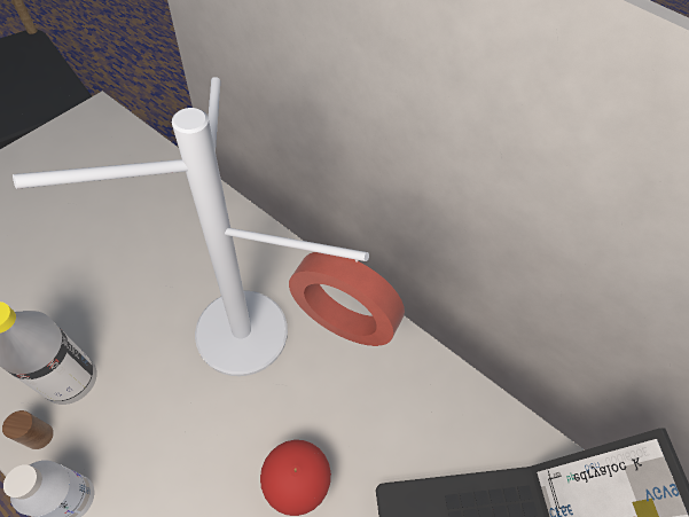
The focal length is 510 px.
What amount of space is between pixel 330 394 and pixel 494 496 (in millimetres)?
244

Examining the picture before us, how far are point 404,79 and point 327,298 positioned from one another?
384 millimetres

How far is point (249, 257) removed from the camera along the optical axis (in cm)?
80.7

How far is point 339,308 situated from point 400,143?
402 millimetres

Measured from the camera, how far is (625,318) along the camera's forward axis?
75.0 cm

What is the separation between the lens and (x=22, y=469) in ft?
1.659

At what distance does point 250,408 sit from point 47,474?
240 mm

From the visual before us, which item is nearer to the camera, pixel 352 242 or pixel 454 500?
pixel 454 500

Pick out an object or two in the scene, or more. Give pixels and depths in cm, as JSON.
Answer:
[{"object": "bottle", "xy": [49, 491], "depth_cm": 52.1}, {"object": "cylinder", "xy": [28, 430], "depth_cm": 59.0}]

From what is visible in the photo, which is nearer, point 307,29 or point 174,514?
point 174,514

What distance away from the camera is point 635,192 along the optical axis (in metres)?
0.609

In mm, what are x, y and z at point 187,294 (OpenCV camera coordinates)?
(-236, 53, 765)

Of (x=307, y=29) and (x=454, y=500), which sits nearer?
(x=454, y=500)

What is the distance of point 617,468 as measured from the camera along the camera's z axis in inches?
21.68

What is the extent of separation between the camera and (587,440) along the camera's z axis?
40.69 inches

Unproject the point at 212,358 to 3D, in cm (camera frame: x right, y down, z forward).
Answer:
(-18.2, 13.7, 70.0)

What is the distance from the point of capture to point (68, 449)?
638 mm

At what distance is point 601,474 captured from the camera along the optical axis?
56.6 centimetres
